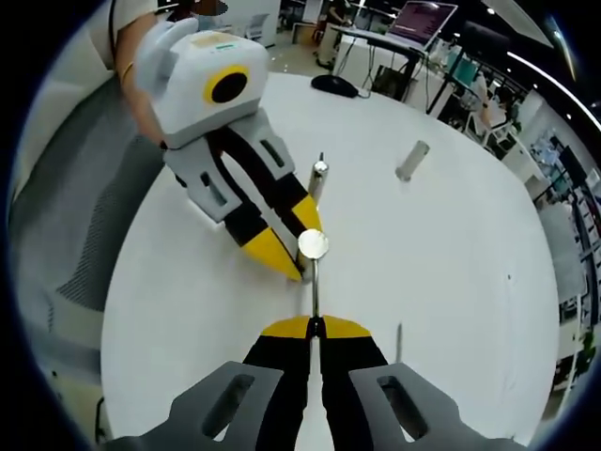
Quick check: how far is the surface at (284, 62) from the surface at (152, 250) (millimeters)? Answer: 3685 millimeters.
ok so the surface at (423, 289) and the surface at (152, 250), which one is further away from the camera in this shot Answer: The surface at (423, 289).
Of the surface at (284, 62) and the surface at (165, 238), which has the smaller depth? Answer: The surface at (165, 238).
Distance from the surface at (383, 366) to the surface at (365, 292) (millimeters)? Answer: 125 millimeters.
